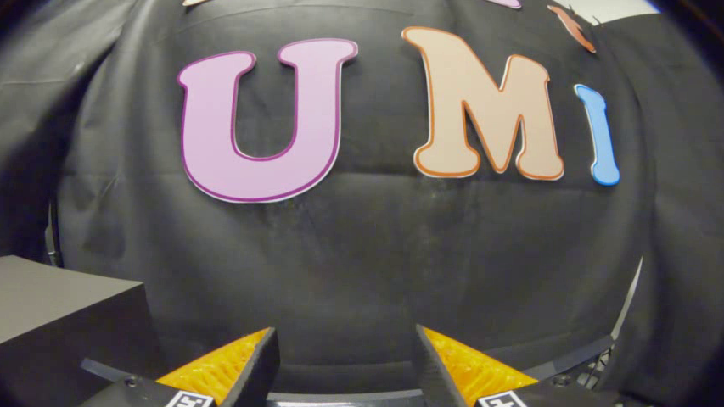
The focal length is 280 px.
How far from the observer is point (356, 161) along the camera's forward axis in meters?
0.373

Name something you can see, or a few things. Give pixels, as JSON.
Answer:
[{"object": "pale vertical strip", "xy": [627, 302]}, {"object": "grey box-shaped block", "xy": [43, 310]}]

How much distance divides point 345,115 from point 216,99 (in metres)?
0.207

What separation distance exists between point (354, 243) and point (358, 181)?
0.098 meters

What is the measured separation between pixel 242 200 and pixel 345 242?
0.528 feet

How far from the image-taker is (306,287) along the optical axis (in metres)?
0.373

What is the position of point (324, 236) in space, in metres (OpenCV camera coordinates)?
(-0.051, 0.052, 0.374)

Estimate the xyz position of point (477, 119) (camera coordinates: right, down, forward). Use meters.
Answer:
(0.172, -0.147, 0.376)

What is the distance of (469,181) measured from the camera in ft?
1.262

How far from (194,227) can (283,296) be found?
0.591 ft

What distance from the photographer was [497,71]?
1.286ft

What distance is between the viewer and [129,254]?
1.150 ft

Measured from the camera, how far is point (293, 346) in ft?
1.214

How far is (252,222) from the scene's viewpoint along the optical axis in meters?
0.370

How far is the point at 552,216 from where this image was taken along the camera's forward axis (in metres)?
0.403
